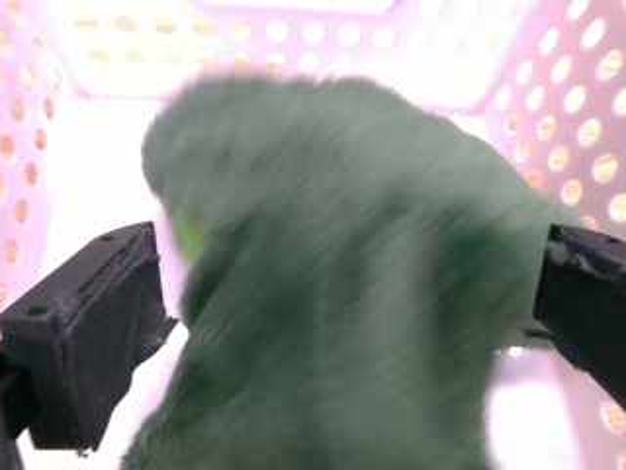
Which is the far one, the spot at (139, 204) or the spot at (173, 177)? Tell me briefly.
My answer is the spot at (139, 204).
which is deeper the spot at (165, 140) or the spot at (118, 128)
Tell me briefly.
Probably the spot at (118, 128).
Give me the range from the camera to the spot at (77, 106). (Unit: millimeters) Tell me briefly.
Around 185 millimeters.
